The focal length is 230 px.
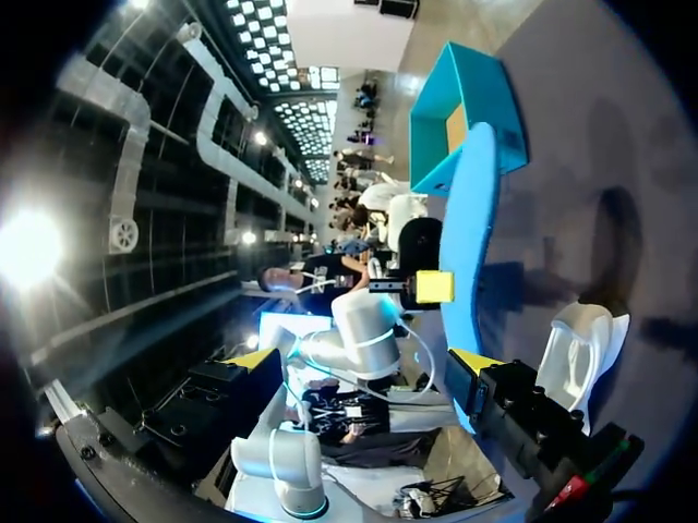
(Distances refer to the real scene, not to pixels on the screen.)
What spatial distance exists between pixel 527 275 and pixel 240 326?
7.091m

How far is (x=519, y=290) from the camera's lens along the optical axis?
36.9cm

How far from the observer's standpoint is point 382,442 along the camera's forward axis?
2.229m

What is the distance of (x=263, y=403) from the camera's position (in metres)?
0.086

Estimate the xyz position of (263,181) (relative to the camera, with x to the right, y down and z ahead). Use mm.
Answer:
(-3225, -2769, 6465)

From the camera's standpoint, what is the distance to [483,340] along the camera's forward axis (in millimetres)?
475

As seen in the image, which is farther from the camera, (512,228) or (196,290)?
(196,290)

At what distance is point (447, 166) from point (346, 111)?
7481 millimetres

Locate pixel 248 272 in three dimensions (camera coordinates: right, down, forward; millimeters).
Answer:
(-3631, 154, 6532)

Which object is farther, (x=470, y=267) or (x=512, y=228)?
(x=512, y=228)

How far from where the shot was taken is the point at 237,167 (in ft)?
17.236

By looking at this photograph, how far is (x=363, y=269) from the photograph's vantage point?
5.348 ft

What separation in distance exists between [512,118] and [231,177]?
6.554m

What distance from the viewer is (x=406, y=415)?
4.272 ft

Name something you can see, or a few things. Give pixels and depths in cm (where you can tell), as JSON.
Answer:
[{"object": "insole", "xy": [476, 228], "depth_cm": 12.8}, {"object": "sneaker", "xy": [578, 355]}]

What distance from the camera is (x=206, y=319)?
4.687 metres

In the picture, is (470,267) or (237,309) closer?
(470,267)

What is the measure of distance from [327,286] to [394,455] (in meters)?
2.462
